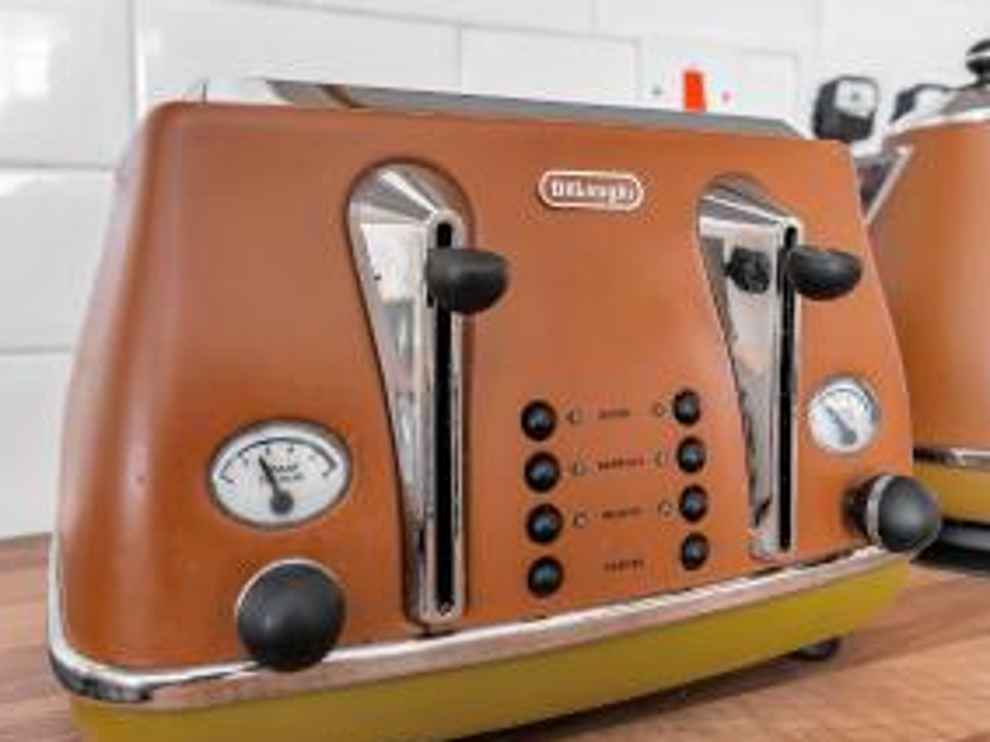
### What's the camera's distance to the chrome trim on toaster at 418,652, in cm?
35.6

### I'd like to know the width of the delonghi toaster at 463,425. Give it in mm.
283

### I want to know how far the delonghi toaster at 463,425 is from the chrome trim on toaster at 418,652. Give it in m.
0.076

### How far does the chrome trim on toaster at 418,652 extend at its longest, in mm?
270

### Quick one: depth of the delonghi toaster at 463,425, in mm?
367

